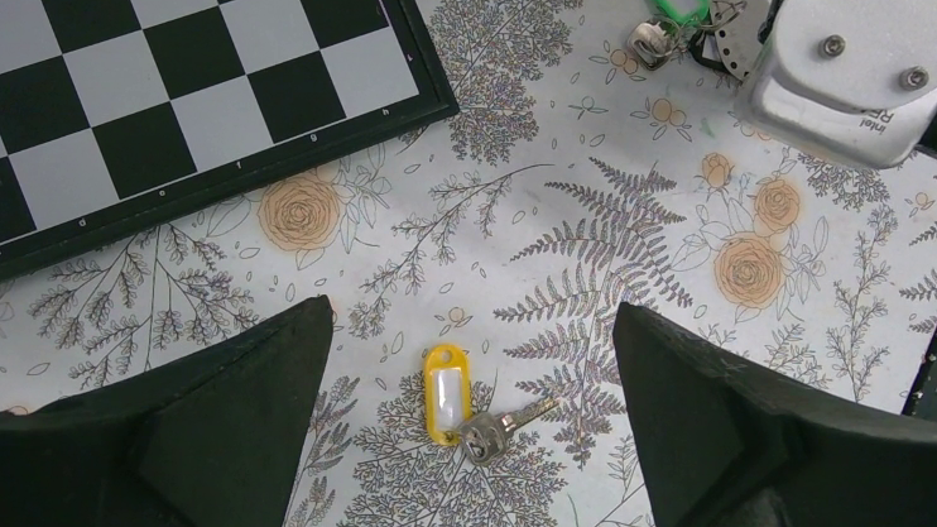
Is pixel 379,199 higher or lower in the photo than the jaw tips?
In the photo, pixel 379,199 appears higher than the jaw tips.
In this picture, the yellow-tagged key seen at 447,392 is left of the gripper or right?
Left, as far as I can tell.
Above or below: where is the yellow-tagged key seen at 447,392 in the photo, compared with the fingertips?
In the photo, the yellow-tagged key seen at 447,392 is below the fingertips.
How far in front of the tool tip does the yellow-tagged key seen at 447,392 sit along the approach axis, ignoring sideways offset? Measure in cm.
3.4 centimeters in the pointing direction.
